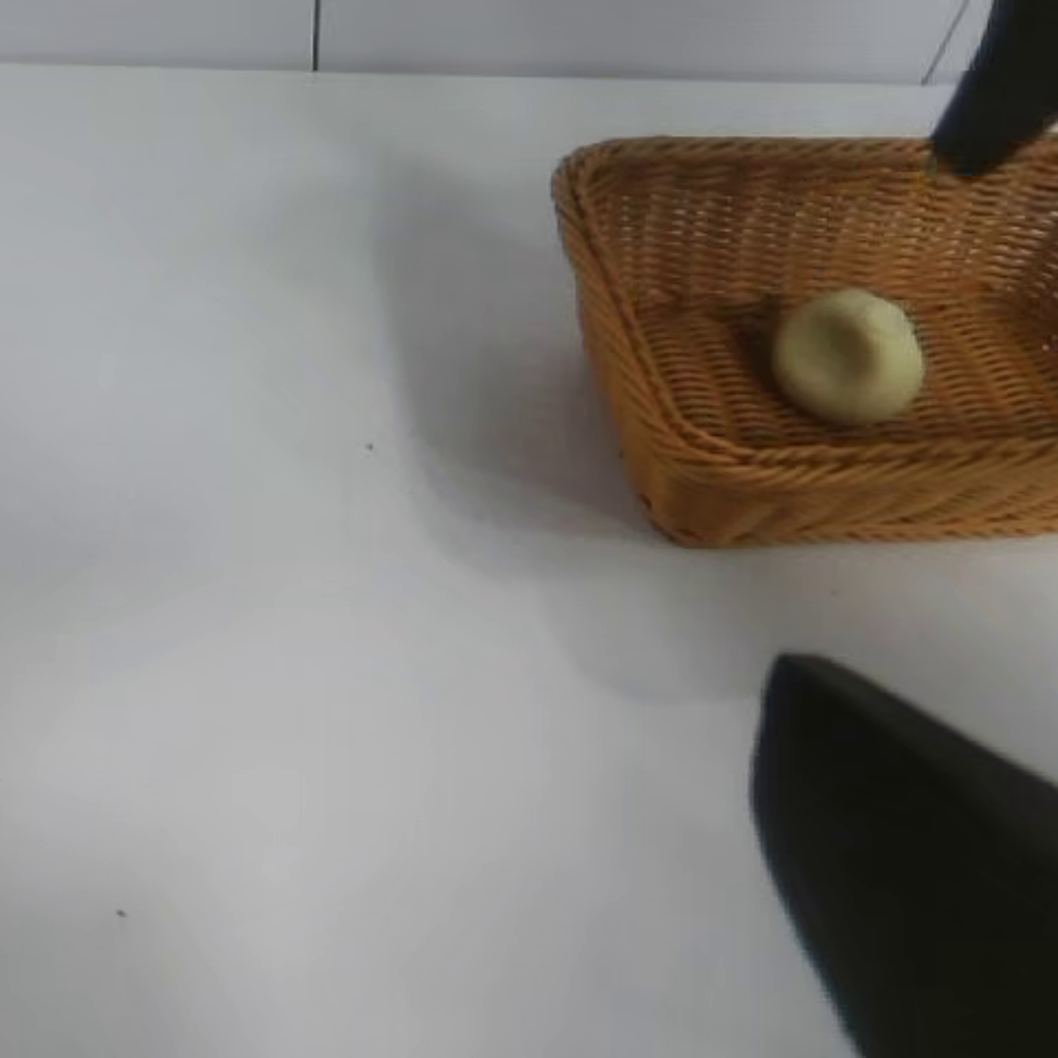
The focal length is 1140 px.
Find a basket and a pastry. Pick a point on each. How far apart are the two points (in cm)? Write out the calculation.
Basket: pixel (814, 472), depth ≈ 36.8 cm
Pastry: pixel (847, 355), depth ≈ 48.7 cm
Difference in the image plane ≈ 7.9 cm
Depth difference = 48.7 - 36.8 = 11.9 cm
Straight-line distance = √(difference in the image plane² + depth difference²) = √(7.9² + 11.9²) = 14.3 cm
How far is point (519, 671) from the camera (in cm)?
41.8
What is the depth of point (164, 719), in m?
0.39
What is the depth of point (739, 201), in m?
0.52
